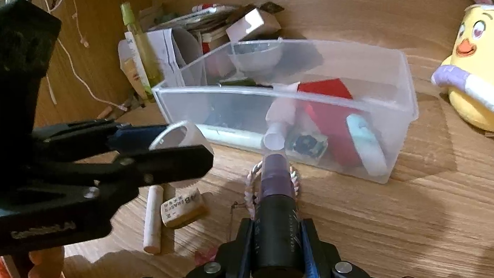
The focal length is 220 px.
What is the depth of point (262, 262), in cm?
9.3
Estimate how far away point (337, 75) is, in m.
0.273
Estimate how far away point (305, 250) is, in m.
0.098
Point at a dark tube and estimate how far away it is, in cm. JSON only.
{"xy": [278, 220], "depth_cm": 10.8}
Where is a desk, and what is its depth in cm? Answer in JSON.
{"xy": [439, 220], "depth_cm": 13.9}
